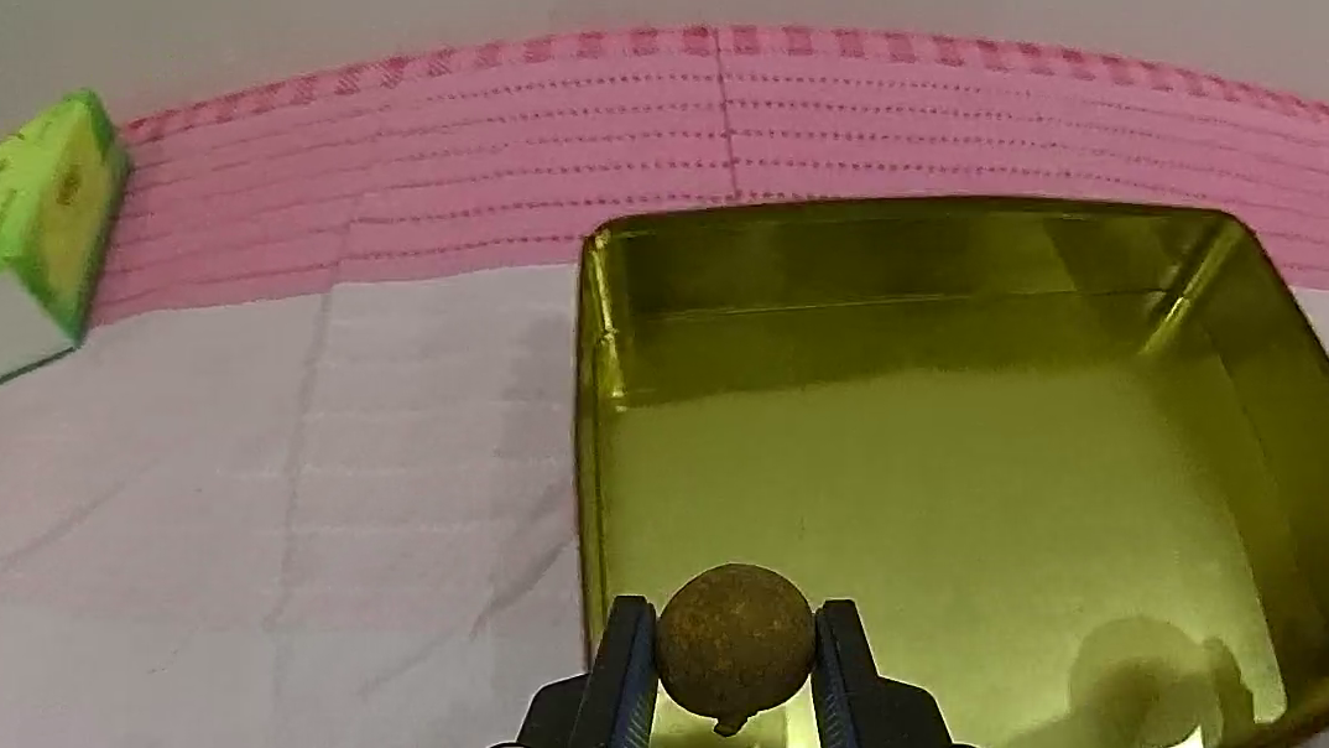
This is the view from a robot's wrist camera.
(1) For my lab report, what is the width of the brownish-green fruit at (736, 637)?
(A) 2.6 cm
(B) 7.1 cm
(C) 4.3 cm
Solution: (A) 2.6 cm
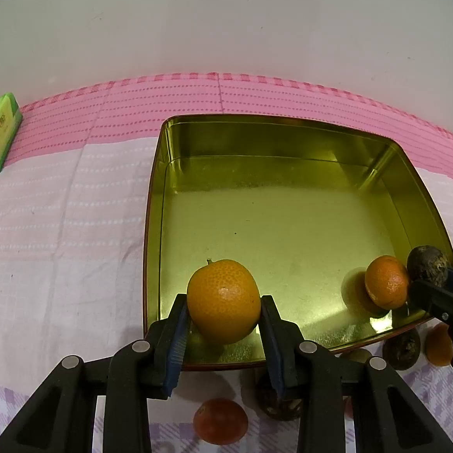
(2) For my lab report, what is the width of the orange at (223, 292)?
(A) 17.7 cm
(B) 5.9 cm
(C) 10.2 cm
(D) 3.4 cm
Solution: (D) 3.4 cm
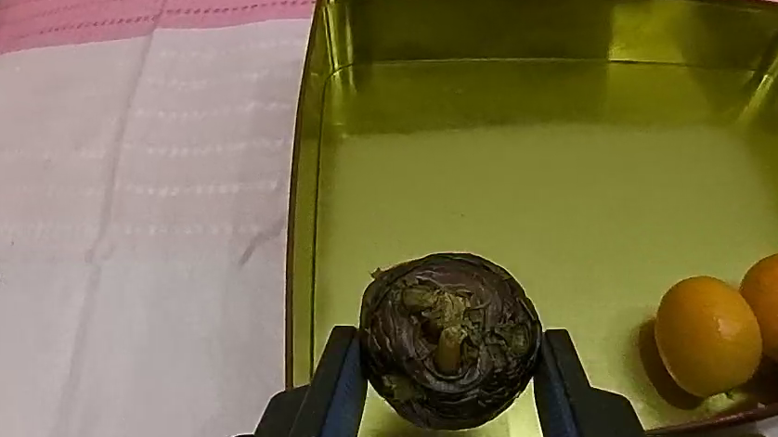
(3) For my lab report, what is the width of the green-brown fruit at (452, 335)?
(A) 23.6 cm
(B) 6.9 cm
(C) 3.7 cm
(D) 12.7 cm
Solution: (C) 3.7 cm
